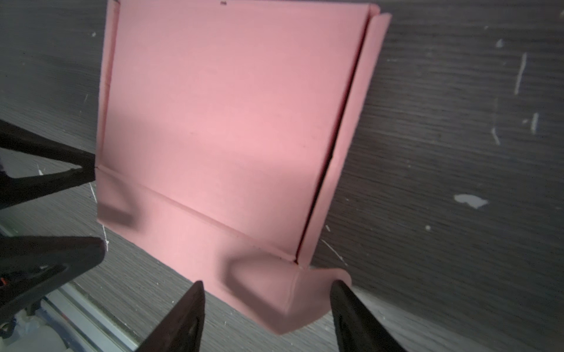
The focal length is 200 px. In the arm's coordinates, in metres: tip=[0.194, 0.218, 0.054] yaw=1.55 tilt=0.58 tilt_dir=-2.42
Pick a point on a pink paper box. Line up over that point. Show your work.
Pink paper box: pixel (233, 83)
Spot straight below the gripper: (267, 289)
Gap right in the picture ≈ -0.016 m
Gap up in the picture ≈ 0.092 m
Picture right, in the arm's axes = (cos(yaw), sin(yaw)) = (cos(1.55), sin(1.55)) = (0.021, 1.000)
Picture up, in the arm's axes = (-sin(yaw), cos(yaw)) = (-1.000, 0.021)
Move = gap right × picture right + gap up × picture up = -0.016 × (0.021, 1.000) + 0.092 × (-1.000, 0.021) = (-0.092, -0.014) m
New position = tip + move = (0.194, 0.218) + (-0.092, -0.014) = (0.102, 0.204) m
Length of the move = √((-0.092)² + (-0.014)²) = 0.093 m
Already lined up (within 0.02 m)? 0.093 ≥ 0.02, so no
